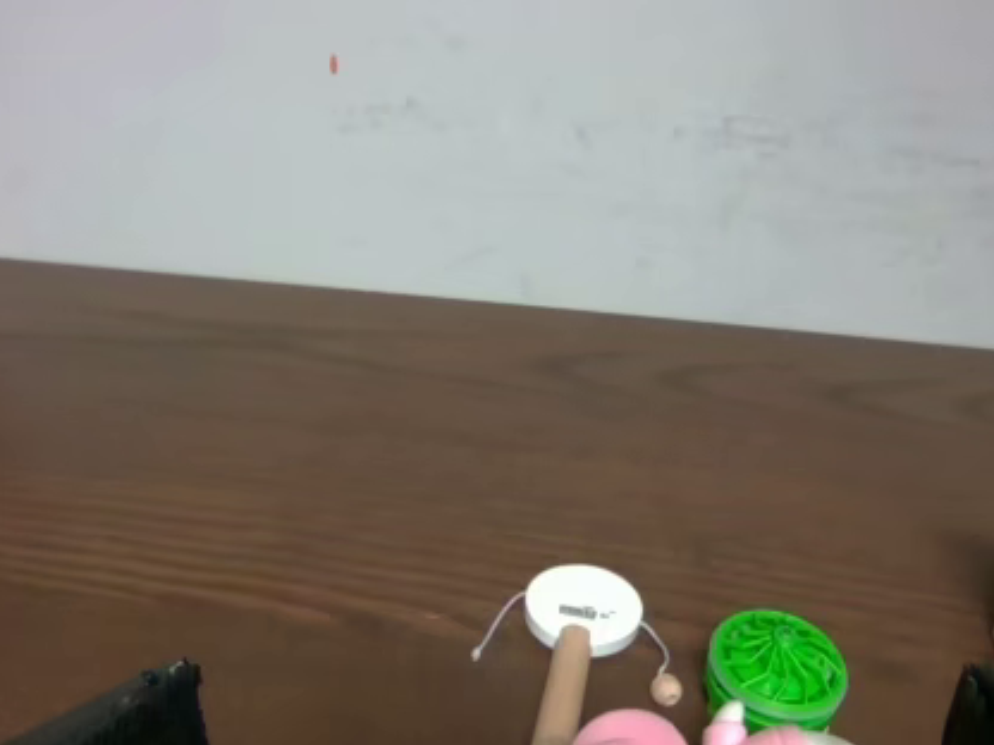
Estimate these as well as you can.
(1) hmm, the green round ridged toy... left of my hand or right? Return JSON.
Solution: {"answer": "right"}
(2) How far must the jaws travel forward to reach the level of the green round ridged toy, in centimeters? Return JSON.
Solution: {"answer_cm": 15.3}
